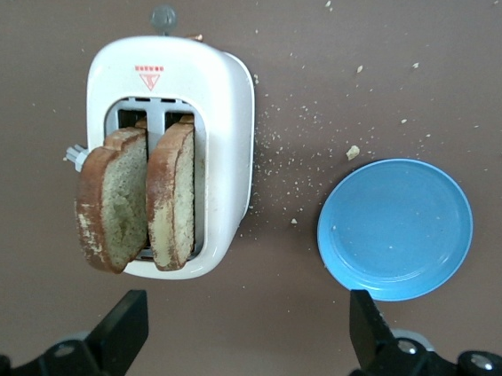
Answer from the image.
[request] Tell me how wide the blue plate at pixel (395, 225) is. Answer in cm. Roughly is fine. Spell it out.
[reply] twenty centimetres
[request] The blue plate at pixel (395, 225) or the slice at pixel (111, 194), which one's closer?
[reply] the slice
